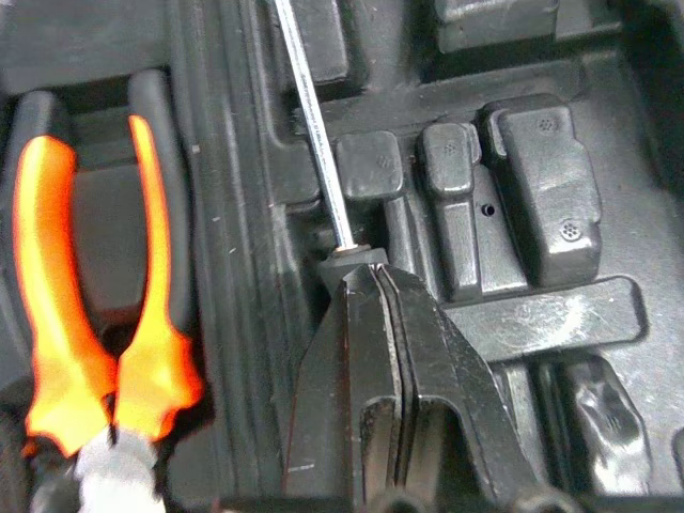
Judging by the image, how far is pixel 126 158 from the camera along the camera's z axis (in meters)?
0.123

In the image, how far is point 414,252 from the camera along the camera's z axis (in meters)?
0.106

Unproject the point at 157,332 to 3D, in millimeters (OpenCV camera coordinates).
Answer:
(-46, 19, 105)

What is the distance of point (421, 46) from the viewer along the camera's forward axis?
0.116 m

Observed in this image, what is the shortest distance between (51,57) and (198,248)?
75 millimetres

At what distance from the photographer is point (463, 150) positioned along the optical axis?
4.14 inches

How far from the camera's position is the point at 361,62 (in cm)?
11.7

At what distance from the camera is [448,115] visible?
4.69 inches

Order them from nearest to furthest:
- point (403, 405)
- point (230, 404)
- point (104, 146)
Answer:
point (403, 405), point (230, 404), point (104, 146)

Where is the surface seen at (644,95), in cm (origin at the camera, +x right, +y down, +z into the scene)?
(8.4, -4.4, 11.5)

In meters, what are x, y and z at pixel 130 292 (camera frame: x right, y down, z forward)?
(-0.055, 0.009, 0.111)

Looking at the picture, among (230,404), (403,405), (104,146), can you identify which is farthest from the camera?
(104,146)

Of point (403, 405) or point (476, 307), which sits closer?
point (403, 405)

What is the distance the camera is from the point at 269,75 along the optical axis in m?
0.114

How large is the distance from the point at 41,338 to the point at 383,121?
0.349 feet

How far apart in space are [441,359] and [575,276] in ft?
0.191

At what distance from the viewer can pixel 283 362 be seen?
100 millimetres

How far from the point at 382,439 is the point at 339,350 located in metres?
0.015

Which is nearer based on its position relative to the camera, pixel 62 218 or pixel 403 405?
pixel 403 405

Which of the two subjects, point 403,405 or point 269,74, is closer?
point 403,405

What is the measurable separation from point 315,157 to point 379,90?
31 mm

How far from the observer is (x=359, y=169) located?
108 millimetres
